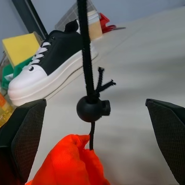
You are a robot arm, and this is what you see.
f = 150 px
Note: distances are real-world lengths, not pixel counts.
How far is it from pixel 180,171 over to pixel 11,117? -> 0.082 metres.
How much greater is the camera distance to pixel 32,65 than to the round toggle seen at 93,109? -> 0.238 metres.
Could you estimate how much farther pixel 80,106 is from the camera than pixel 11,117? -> 0.022 metres.
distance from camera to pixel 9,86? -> 0.322 metres.
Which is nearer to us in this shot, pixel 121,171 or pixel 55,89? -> Pixel 121,171.
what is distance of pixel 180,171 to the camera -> 0.072 metres.
